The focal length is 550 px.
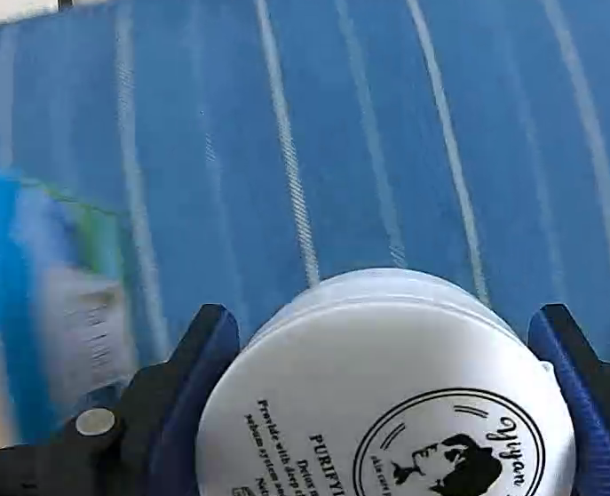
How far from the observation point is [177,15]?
23.9 centimetres

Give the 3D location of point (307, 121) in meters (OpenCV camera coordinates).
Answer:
(0.001, -0.055, 0.234)

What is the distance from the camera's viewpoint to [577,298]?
0.737ft

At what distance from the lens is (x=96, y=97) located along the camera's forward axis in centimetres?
23.7

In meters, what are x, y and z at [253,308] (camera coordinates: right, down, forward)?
(-0.022, 0.026, 0.230)

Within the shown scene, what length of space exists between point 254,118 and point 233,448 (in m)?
0.171

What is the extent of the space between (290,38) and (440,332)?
18.9 cm

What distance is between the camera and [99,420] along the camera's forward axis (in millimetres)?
84

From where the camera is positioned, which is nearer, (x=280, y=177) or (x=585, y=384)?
(x=585, y=384)

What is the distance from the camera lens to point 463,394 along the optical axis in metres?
0.083

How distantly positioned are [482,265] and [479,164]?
0.045m

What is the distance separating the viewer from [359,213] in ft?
0.759

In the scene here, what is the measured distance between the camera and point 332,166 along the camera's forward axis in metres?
0.233

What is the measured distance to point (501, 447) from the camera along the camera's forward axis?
8.3 centimetres

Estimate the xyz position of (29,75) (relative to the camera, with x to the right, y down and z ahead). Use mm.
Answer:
(-141, -80, 239)

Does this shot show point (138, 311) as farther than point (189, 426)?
Yes

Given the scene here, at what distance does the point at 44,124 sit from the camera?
0.778 ft

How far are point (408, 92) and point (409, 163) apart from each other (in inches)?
1.27

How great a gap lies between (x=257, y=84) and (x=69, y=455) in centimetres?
19.2

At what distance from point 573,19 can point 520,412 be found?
0.227 metres

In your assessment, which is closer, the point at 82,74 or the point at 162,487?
the point at 162,487
